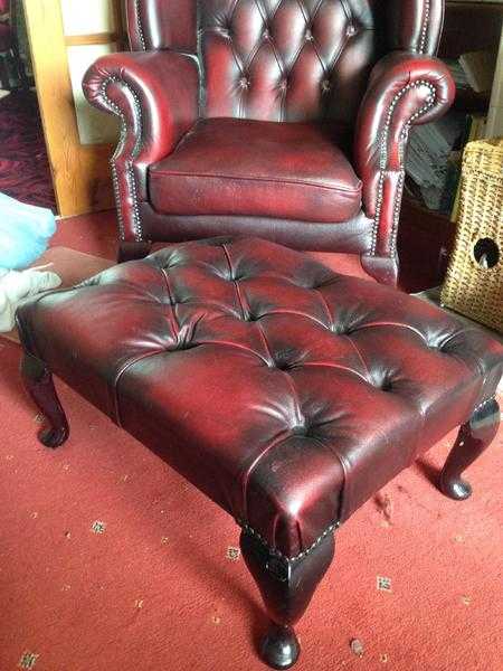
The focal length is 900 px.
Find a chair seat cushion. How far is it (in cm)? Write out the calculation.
Position in the image: (256, 172)
Endpoints: (151, 168), (359, 181)
Apparent span = sqrt((359 - 151)^2 + (181 - 168)^2) = 208 px
Actual span: about 50.5 cm
Distance = focal length * actual span / apparent span = 900 * 50.5 / 208 = 218.5 cm
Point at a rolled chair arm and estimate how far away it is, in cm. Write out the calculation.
Position in the image: (388, 132)
Endpoints: (372, 255), (413, 54)
Apparent span = sqrt((413 - 372)^2 + (255 - 54)^2) = 205 px
Actual span: about 48.5 cm
Distance = focal length * actual span / apparent span = 900 * 48.5 / 205 = 212.9 cm
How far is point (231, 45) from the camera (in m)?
2.527
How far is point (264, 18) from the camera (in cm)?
251.7
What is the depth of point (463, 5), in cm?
269.6
